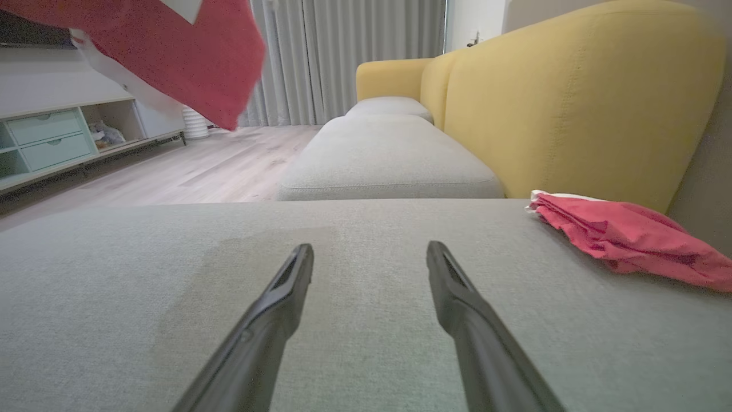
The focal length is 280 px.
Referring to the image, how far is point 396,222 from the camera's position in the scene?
0.375m

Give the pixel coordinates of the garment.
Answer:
[189, 63]

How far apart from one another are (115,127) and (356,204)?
287.3 cm

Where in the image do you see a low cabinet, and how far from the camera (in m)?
(51, 143), 1.618 m

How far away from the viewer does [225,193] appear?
157.2 centimetres

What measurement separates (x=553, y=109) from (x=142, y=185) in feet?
7.078

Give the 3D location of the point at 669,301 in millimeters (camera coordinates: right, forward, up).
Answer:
(271, 239, -65)

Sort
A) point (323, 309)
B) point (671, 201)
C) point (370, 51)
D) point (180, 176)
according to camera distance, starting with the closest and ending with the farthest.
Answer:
point (323, 309) < point (671, 201) < point (180, 176) < point (370, 51)

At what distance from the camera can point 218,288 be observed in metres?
0.265

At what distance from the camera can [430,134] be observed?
3.306 feet

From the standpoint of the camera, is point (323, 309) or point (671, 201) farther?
point (671, 201)

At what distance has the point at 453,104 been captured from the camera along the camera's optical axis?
1.321m

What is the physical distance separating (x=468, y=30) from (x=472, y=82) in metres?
1.550

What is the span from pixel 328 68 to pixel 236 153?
171.3cm

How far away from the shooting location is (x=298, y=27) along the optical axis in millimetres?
3155

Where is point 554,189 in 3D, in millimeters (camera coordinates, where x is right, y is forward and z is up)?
(389, 578, 81)

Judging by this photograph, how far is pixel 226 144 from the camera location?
2733 mm

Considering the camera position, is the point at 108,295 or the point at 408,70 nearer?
the point at 108,295

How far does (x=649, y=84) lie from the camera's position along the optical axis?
18.19 inches
